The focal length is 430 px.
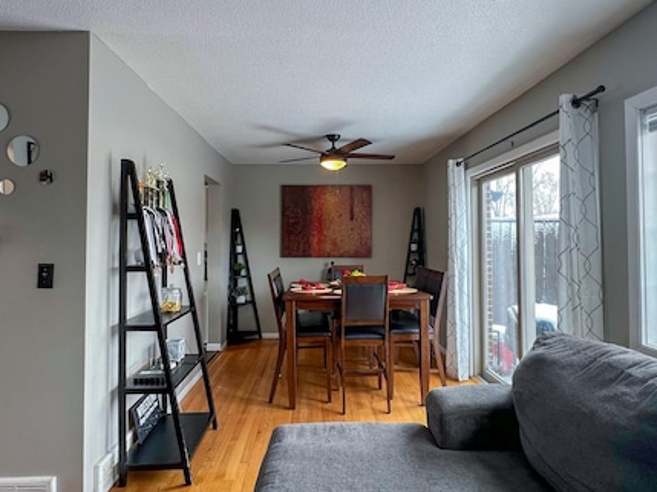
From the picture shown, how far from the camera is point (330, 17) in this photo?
187cm

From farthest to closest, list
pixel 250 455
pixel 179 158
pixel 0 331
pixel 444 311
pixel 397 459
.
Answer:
pixel 444 311 → pixel 179 158 → pixel 250 455 → pixel 0 331 → pixel 397 459

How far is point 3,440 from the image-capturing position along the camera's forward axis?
2012 millimetres

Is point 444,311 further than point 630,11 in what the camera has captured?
Yes

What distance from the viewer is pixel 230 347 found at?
5.16 m

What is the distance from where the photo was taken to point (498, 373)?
372 centimetres

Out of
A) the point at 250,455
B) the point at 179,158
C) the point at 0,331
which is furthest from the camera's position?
the point at 179,158

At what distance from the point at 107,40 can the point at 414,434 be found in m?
2.33

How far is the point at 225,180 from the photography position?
517cm

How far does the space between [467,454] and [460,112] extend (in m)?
2.57

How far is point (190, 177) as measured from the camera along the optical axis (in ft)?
12.1

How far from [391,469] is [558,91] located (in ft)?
7.26

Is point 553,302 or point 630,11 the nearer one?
point 630,11

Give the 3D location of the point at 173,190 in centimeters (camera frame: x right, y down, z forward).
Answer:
(-109, -39, 298)

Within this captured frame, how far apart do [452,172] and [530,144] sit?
123cm

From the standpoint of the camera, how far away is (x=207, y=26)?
1.95 m

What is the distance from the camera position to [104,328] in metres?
2.21

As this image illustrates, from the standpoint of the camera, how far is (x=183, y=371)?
2550 mm

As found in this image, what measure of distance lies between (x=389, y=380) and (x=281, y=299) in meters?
1.15

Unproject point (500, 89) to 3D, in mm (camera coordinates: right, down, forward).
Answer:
(1147, -1050, 2823)

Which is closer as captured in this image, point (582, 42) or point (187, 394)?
point (582, 42)

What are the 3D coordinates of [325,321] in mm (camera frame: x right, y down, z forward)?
(-28, 656, 3805)

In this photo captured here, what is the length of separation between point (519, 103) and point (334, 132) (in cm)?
159
